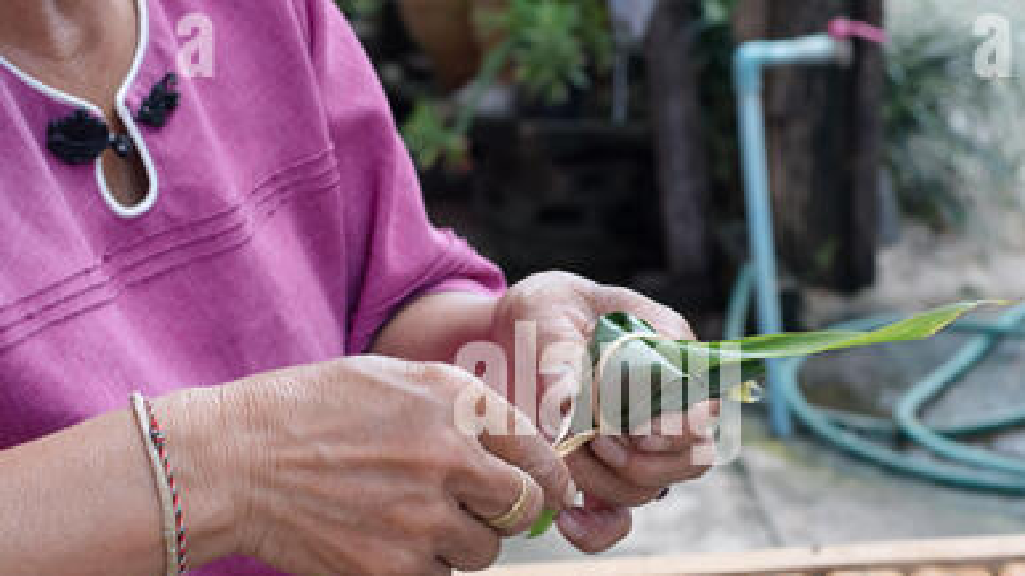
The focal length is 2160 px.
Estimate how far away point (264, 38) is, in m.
0.837
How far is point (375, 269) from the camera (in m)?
0.901
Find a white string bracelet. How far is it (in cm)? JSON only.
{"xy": [173, 558], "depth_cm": 70.7}
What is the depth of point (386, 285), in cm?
90.1
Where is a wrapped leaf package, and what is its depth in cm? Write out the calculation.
Pixel: (697, 370)
Opposite edges: (574, 402), (989, 301)
Size in pixels = sqrt((989 - 574)^2 + (402 - 301)^2) = 427 px
Real size ≈ 15.5 cm
Depth = focal length * real size / size in pixels = 2160 * 15.5 / 427 = 78.4 cm
